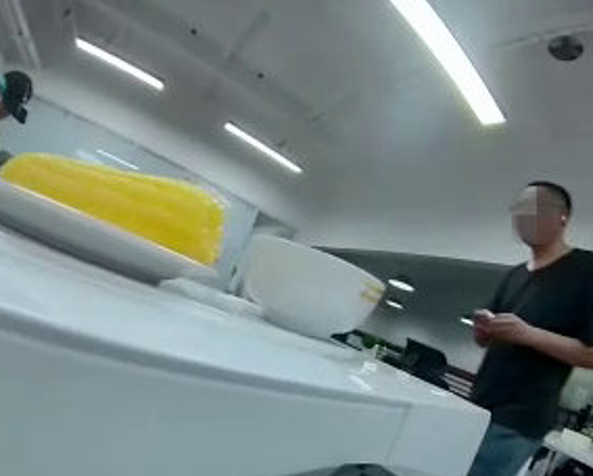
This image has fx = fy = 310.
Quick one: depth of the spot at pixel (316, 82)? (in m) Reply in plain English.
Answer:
That's 4.04 meters.
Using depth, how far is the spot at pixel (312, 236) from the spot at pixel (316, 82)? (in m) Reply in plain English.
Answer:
Roughly 2.48 meters in a straight line.
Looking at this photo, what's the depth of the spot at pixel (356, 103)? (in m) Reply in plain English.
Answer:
It's about 4.02 meters away.
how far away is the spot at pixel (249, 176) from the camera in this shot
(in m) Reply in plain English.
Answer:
5.56 meters from the camera.
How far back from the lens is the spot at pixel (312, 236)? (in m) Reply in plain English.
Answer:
It's about 5.53 meters away.
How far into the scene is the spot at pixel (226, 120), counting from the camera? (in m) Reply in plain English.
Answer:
It's about 5.34 meters away.
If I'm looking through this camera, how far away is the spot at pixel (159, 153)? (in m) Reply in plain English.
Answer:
Roughly 4.90 meters from the viewpoint.
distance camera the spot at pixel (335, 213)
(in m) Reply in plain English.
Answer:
Roughly 5.22 meters from the viewpoint.
